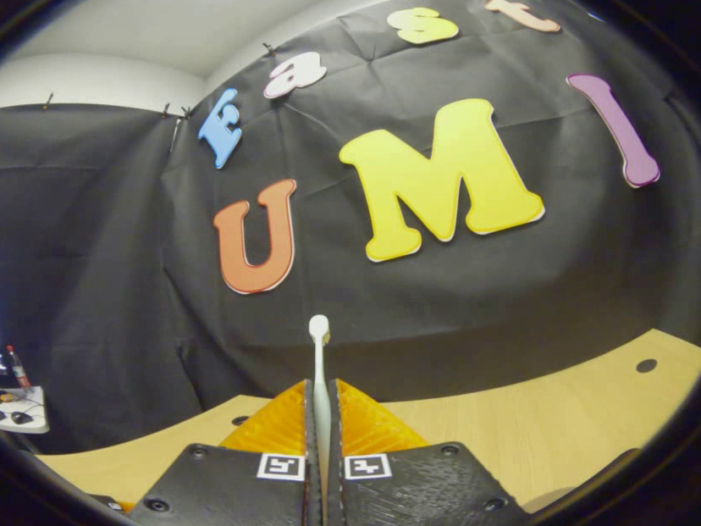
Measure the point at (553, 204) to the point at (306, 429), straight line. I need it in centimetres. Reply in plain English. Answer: The direct distance between the point at (553, 204) and the point at (306, 429) works out to 51.0 cm.
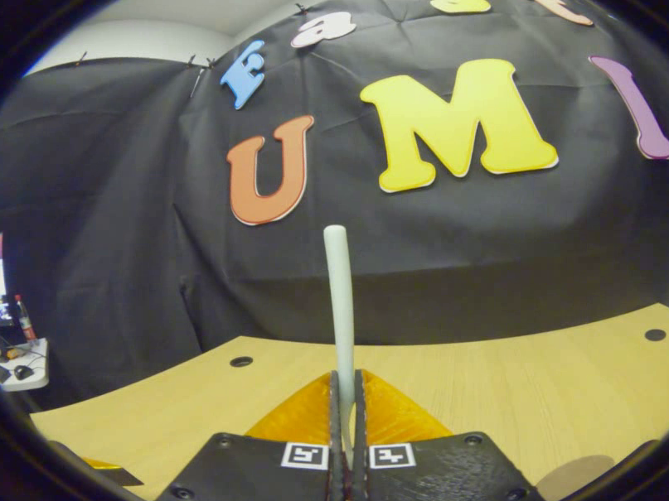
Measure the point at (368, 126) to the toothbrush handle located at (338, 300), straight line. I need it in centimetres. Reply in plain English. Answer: The direct distance between the point at (368, 126) and the toothbrush handle located at (338, 300) works out to 53.5 cm.
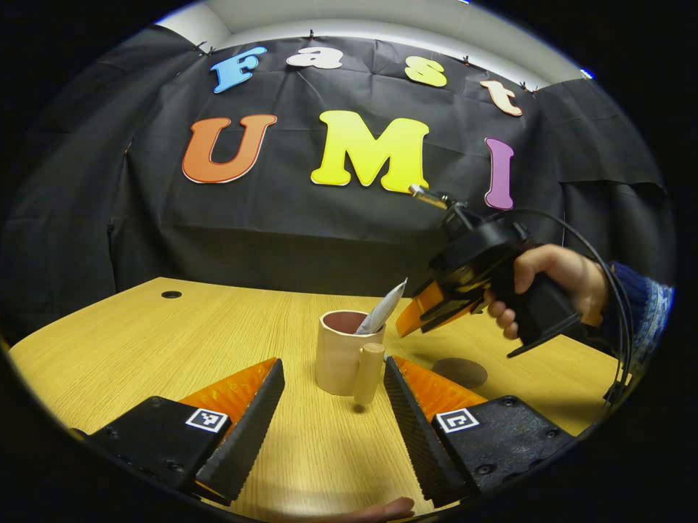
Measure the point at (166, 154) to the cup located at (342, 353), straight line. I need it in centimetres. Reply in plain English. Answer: The direct distance between the point at (166, 154) and the cup located at (342, 353) works out to 79.3 cm.
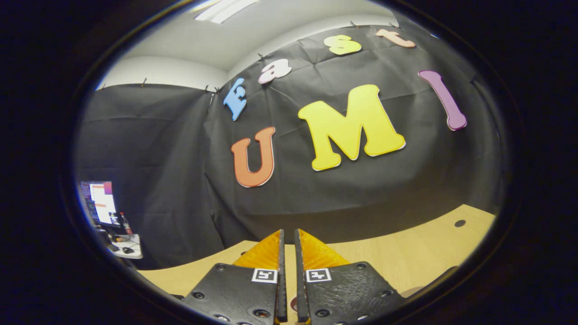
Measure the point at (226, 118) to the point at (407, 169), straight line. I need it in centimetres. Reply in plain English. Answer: The direct distance between the point at (226, 118) and the point at (407, 169) works out to 108.0 cm.
